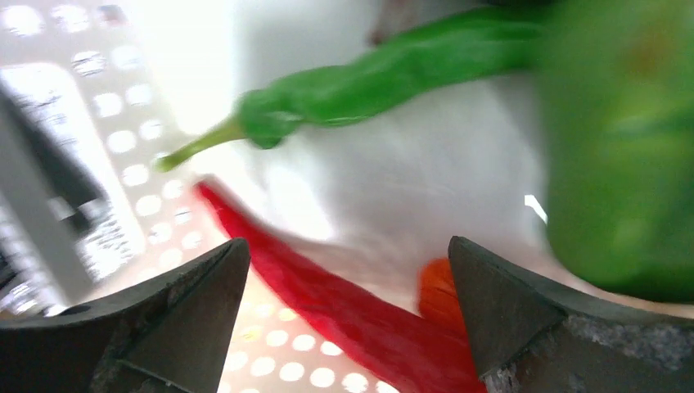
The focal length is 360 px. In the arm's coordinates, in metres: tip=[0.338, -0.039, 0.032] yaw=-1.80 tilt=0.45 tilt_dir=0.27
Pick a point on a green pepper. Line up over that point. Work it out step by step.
Green pepper: at (473, 45)
Where the gripper would land: (360, 214)
Gap right in the picture: about 0.040 m
Gap up in the picture: about 0.077 m
Picture right, in the arm's axes = (cos(yaw), sin(yaw)) = (cos(-1.80), sin(-1.80)) = (-0.227, -0.974)
Picture up, in the arm's axes = (-sin(yaw), cos(yaw)) = (0.974, -0.227)
Move = gap right * picture right + gap up * picture up = 0.040 * (-0.227, -0.974) + 0.077 * (0.974, -0.227) = (0.066, -0.056) m
New position = tip + move = (0.338, -0.039) + (0.066, -0.056) = (0.404, -0.095) m
Distance to move = sqrt(0.066^2 + (-0.056)^2) = 0.087 m
Lined up before moving (within 0.02 m)? 0.087 >= 0.02, so no
